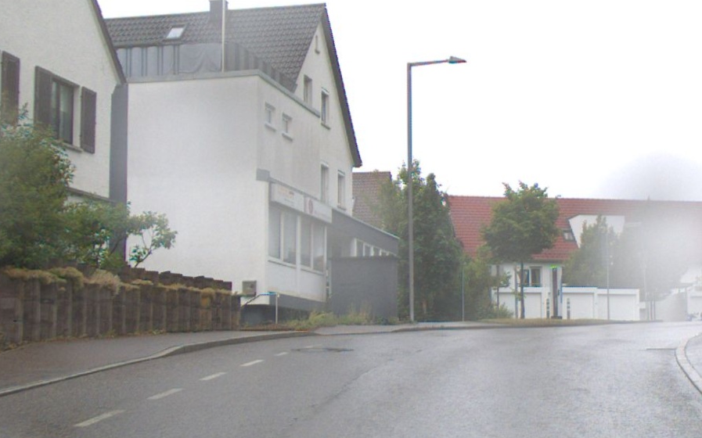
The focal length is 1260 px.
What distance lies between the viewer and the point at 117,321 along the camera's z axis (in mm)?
22023

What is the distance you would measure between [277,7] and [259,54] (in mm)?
3101

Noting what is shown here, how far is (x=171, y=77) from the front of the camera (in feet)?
123

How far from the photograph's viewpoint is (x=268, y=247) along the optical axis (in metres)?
36.2

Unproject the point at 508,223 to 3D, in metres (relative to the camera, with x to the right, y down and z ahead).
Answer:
(5.38, 0.13, 42.97)

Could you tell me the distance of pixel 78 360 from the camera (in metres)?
16.7

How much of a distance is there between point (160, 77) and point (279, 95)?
11.3 feet

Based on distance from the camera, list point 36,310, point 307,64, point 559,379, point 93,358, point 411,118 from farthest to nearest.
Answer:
point 307,64, point 411,118, point 36,310, point 93,358, point 559,379

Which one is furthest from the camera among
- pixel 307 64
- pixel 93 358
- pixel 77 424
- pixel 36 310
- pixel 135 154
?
pixel 307 64

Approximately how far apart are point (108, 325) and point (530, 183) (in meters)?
24.8

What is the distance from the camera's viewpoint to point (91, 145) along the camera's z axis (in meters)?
28.2

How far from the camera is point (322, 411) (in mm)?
11659

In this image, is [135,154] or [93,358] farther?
[135,154]

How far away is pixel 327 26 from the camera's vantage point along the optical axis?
47361 millimetres

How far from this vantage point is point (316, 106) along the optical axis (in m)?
46.4

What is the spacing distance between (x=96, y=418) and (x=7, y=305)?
7.28 meters

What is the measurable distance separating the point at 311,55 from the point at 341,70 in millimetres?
2711

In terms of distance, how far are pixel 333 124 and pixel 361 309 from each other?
991 cm

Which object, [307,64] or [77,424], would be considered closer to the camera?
[77,424]

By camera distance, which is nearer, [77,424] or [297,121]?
[77,424]

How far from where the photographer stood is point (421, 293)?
210ft

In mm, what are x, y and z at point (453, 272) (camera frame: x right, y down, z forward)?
(5006, 2512, 61673)

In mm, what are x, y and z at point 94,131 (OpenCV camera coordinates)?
(-5544, -1818, 28442)
